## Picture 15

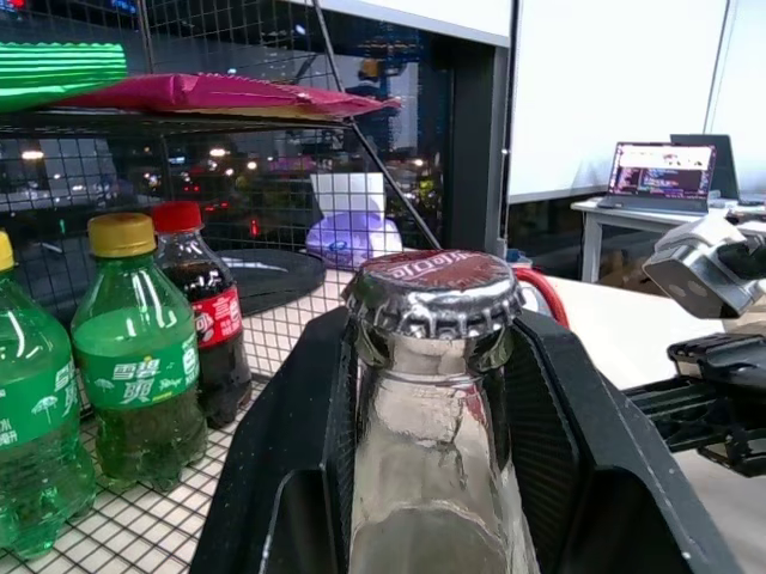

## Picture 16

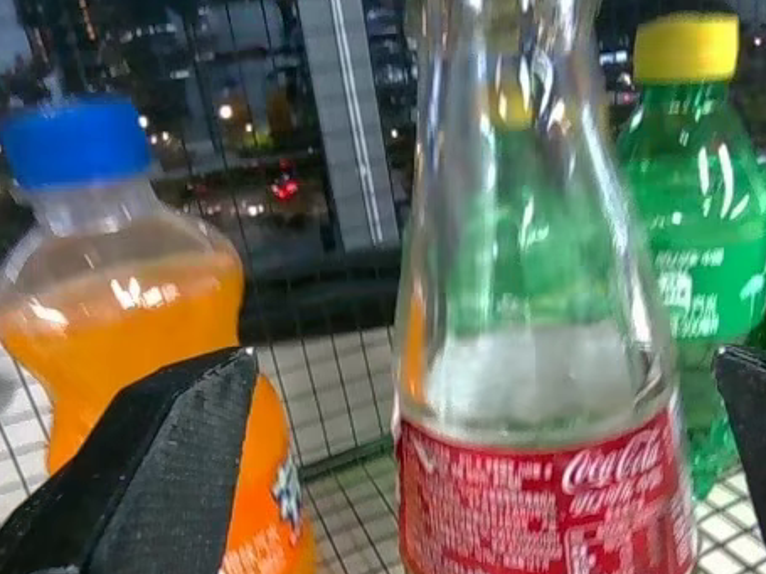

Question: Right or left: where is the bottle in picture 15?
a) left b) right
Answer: a

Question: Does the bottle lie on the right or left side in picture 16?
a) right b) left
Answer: a

